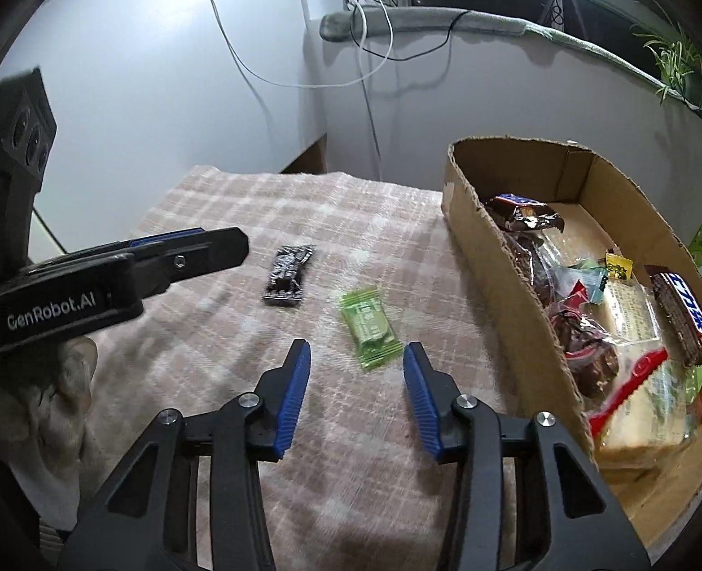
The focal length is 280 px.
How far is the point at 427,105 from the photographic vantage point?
48.2 centimetres

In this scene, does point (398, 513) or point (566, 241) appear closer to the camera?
point (398, 513)

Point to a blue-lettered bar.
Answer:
(682, 309)

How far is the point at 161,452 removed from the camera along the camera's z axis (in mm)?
51

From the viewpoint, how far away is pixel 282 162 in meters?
0.536

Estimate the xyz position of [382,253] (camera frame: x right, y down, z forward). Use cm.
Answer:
(2.2, -2.3, 19.2)

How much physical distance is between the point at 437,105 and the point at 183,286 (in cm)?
56.6

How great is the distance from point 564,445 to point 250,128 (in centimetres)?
55.1

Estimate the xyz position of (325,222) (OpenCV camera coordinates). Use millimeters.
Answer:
(-20, -51, 218)

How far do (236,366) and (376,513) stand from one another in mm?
114

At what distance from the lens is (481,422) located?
0.066 meters

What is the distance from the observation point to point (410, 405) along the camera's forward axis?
12.9 centimetres

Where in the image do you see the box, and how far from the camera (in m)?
(501, 282), 0.115 m

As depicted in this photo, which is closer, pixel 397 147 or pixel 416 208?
pixel 416 208

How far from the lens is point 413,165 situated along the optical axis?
0.617m

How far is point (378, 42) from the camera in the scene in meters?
0.397

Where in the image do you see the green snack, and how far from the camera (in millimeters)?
(369,327), 154 millimeters

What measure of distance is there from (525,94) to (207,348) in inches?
24.76

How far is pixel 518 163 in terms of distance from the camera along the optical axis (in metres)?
0.173

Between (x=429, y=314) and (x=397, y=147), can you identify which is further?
(x=397, y=147)
